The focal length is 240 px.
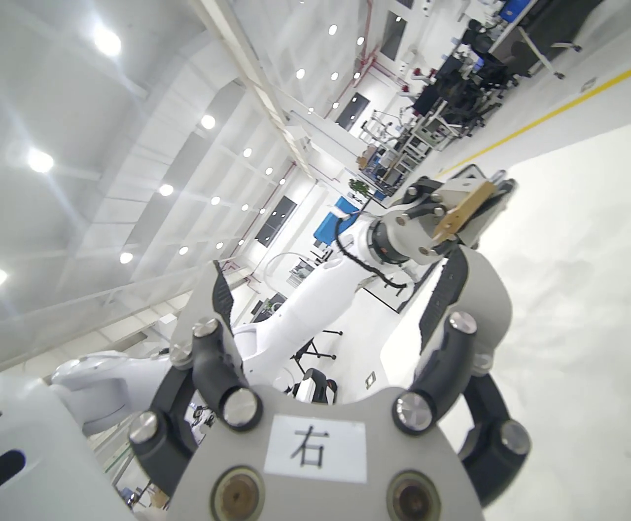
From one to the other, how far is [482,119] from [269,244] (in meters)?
4.959

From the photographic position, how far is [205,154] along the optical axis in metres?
3.757

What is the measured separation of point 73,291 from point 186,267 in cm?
221.4

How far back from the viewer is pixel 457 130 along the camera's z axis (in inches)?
156.38

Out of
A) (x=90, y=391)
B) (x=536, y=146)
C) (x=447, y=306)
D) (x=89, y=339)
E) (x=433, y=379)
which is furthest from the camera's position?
(x=89, y=339)

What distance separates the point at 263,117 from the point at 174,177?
2.090m

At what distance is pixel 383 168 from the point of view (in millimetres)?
5539

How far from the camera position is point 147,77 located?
2.534 metres

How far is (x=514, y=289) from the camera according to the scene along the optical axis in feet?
1.157

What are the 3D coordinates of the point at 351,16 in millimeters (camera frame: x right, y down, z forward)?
(557, -4581, 4425)

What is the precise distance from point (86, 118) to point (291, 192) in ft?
13.873

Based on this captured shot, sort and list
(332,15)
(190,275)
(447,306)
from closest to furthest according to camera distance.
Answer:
1. (447,306)
2. (332,15)
3. (190,275)

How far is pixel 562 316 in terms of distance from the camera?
0.262m

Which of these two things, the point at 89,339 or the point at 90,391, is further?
the point at 89,339

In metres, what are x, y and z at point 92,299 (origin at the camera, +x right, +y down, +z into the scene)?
(-3.637, 0.822, 3.427)

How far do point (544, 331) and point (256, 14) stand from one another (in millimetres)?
4123

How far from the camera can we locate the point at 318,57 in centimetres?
445.2

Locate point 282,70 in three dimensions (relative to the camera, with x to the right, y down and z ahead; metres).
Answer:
(-0.680, -2.996, 3.860)

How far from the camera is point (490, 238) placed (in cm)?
48.7

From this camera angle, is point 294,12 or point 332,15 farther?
point 332,15

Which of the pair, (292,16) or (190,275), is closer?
(292,16)

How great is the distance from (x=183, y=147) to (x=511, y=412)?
423.1 centimetres

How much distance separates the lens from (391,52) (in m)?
5.567
